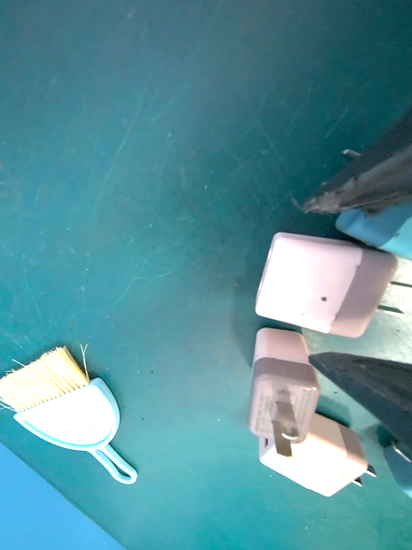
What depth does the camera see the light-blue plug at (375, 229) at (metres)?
About 0.092 metres.
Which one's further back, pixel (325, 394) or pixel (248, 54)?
Pixel (325, 394).
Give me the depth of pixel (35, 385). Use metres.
About 0.198 metres.
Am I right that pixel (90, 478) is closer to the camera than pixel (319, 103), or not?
Nope.
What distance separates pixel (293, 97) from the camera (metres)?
About 0.108 metres.
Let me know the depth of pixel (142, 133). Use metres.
About 0.125 metres.
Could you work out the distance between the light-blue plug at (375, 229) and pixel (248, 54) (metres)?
About 0.090 metres.
